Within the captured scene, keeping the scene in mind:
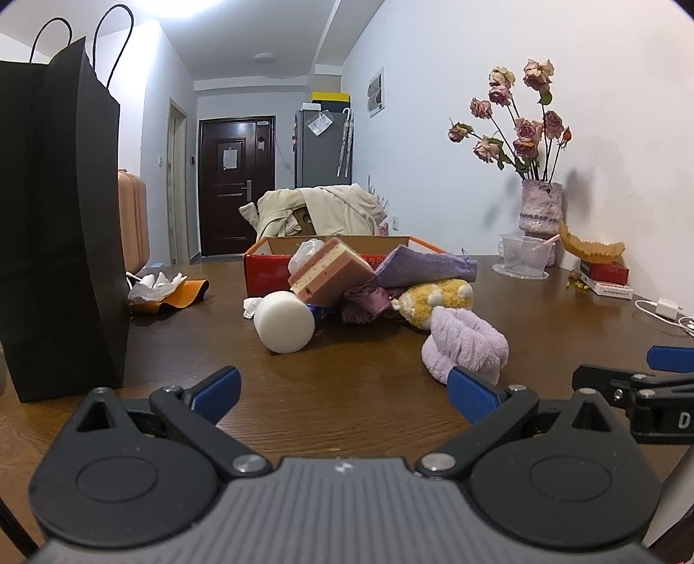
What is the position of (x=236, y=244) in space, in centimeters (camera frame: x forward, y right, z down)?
(468.1, -166.4, -68.8)

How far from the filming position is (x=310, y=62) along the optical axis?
341.8 cm

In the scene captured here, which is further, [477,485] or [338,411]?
[338,411]

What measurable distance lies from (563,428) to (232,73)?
16.072 feet

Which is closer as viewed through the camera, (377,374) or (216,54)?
(377,374)

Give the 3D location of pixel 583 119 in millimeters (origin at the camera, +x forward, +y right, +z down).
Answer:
(622, 657, -472)

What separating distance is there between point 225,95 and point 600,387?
5.22 m

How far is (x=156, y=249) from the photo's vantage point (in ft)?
9.15

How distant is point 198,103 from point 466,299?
200.80 inches

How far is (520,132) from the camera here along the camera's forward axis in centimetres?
66.0

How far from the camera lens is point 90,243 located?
0.22m

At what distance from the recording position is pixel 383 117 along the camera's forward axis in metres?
2.14

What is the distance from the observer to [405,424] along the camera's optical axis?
22.4 centimetres

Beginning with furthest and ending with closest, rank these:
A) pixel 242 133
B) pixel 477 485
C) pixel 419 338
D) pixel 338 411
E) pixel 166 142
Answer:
pixel 242 133 → pixel 166 142 → pixel 419 338 → pixel 338 411 → pixel 477 485

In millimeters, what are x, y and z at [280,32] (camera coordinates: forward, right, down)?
(2582, -693, -2728)

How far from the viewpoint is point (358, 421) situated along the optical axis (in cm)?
22.9

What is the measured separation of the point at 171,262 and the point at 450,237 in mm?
3175

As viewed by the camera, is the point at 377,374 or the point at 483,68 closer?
the point at 377,374

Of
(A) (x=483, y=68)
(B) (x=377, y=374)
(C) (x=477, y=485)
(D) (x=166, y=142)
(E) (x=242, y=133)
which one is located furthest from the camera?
(E) (x=242, y=133)

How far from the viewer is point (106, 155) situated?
0.945 feet

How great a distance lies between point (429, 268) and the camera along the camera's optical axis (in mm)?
382

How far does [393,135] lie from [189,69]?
3.23 metres

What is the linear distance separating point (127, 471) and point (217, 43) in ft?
13.34
